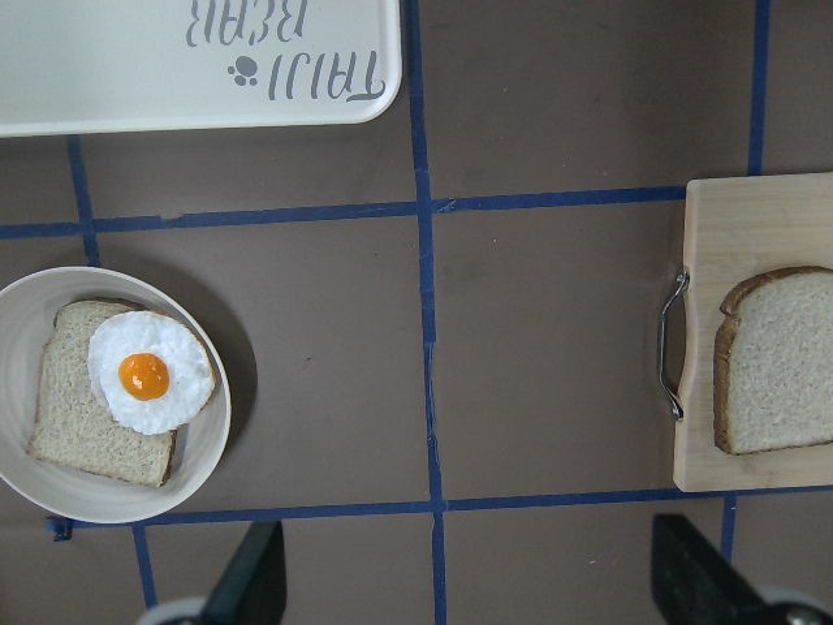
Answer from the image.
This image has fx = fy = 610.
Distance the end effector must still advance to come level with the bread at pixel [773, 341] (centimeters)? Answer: I'd say 27.7 cm.
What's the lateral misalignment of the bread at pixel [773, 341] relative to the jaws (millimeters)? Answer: Approximately 242 mm to the right.
